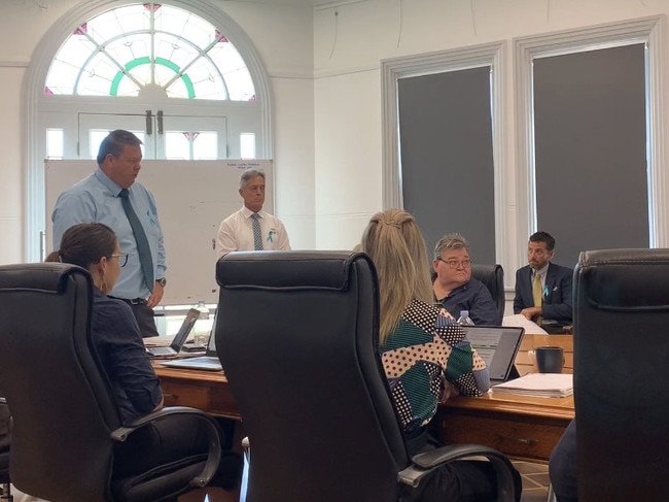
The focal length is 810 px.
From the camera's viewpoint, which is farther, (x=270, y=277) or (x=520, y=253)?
(x=520, y=253)

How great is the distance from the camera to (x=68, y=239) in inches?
93.3

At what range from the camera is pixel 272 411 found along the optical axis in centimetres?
178

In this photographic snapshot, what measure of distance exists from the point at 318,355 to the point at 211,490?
1448mm

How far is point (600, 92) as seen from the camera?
19.6 ft

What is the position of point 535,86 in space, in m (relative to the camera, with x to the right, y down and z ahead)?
(1.53, -1.25, 6.16)

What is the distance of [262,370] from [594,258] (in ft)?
2.50

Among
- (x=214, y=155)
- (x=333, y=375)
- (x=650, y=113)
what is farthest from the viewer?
(x=214, y=155)

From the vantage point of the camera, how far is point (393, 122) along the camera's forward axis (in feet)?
21.9

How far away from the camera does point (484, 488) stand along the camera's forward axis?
189 centimetres

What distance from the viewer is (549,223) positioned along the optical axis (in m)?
6.11

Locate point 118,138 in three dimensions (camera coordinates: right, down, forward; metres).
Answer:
(-0.98, -0.51, 3.70)

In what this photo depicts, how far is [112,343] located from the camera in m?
2.12

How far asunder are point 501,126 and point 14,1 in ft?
12.7

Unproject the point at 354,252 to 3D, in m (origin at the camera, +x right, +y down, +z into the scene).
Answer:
(0.04, 0.00, 1.67)

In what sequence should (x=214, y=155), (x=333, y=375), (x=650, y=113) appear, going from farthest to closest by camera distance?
1. (x=214, y=155)
2. (x=650, y=113)
3. (x=333, y=375)

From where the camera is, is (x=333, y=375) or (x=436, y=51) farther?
(x=436, y=51)

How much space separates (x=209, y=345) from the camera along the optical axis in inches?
119

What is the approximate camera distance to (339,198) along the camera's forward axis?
6848mm

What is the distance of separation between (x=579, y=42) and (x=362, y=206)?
2.10 m

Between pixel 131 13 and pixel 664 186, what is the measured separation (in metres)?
4.32

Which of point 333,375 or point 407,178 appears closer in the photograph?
point 333,375

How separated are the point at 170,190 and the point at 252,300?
470 cm
